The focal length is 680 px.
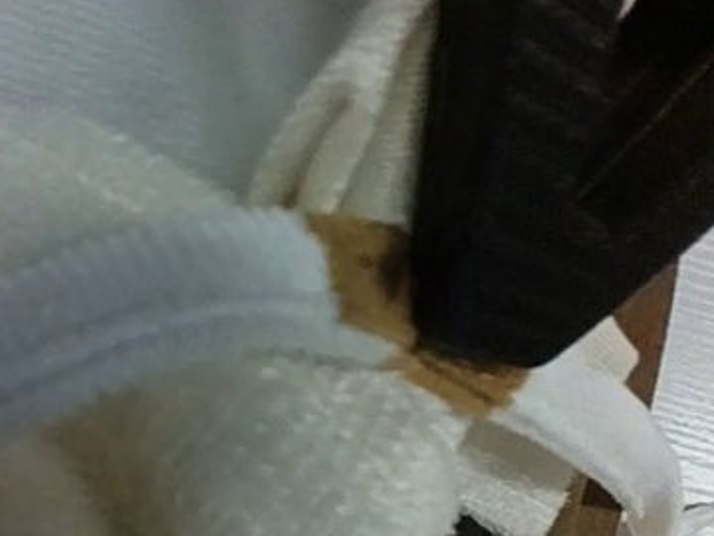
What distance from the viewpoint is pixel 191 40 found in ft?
0.27

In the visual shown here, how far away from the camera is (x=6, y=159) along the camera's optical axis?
0.208 feet

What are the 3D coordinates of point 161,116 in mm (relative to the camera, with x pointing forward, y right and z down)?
(80, -24, -19)

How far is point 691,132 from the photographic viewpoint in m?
0.05

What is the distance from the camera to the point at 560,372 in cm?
7.6

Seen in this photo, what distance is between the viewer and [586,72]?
0.04 meters

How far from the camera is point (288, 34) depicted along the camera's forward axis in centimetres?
8.6

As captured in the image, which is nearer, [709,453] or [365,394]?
[365,394]

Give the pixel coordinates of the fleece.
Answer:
(221,467)

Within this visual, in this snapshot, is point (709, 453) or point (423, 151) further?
point (709, 453)

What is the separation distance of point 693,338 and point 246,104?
0.20 m

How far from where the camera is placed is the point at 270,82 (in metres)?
0.08

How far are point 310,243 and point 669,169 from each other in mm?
31

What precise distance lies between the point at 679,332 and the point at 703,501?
6.0cm

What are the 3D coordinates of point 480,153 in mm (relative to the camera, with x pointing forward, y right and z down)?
(47, 9, -8)

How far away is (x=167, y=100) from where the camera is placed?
0.08m
